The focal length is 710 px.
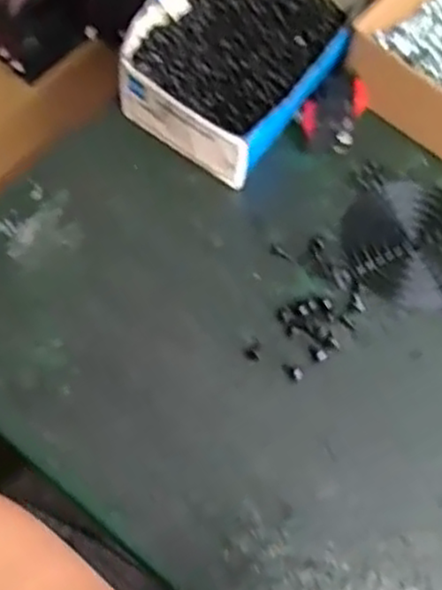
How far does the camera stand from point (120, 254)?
1.524 ft

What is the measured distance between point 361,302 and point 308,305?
0.109ft

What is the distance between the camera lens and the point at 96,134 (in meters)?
0.50

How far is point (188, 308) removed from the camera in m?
0.45

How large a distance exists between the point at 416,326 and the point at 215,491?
16.3 cm

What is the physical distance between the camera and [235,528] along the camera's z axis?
39.0 centimetres

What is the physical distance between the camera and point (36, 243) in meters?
0.47

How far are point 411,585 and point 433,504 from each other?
47 mm

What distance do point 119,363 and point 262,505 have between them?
121 mm

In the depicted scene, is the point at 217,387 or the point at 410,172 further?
the point at 410,172

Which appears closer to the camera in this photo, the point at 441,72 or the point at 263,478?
the point at 263,478

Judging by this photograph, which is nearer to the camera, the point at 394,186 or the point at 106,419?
the point at 106,419

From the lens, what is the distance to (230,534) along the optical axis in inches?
15.30

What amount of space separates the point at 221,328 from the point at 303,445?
0.09m

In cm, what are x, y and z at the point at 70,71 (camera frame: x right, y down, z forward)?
(-17.1, -25.1, 82.4)

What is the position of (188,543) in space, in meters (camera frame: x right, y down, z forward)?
(-0.018, 0.139, 0.385)

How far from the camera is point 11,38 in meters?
0.74

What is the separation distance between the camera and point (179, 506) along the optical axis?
0.39 meters

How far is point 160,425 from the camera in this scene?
41.5 cm

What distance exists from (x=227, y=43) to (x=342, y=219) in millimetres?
154

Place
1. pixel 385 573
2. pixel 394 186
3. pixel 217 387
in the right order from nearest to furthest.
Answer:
pixel 385 573 < pixel 217 387 < pixel 394 186

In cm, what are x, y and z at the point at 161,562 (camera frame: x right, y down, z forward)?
(-3.3, 14.9, 38.2)

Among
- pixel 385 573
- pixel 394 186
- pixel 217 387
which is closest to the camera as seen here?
pixel 385 573
